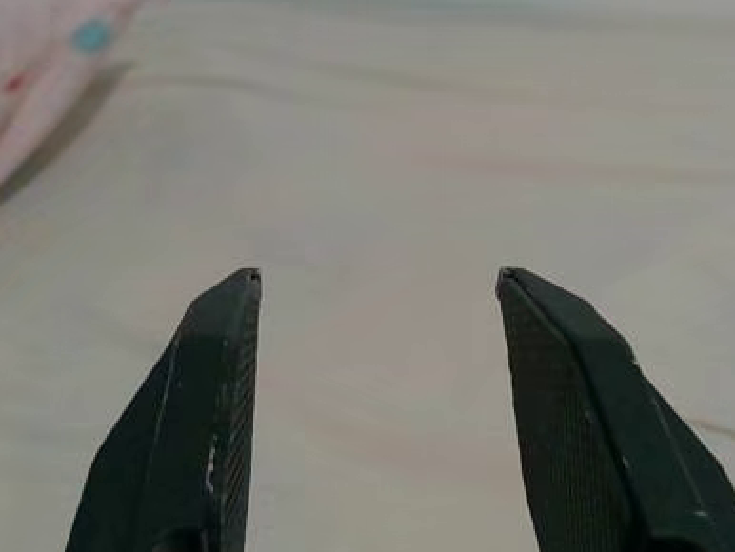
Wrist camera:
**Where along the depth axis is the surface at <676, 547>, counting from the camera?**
About 2.7 in.

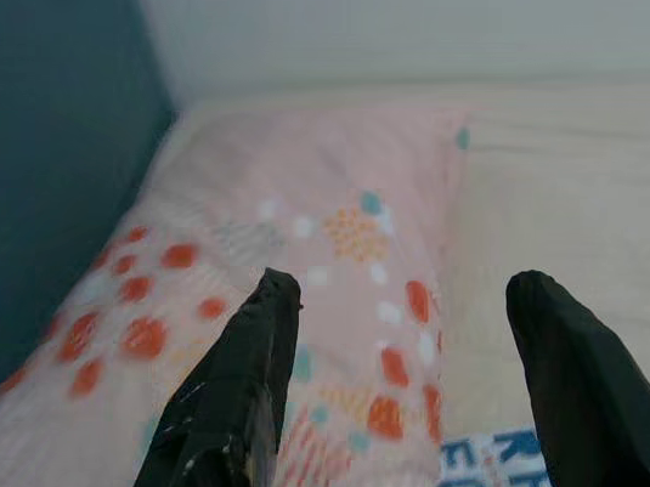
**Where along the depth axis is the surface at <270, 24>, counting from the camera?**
About 33.7 in.

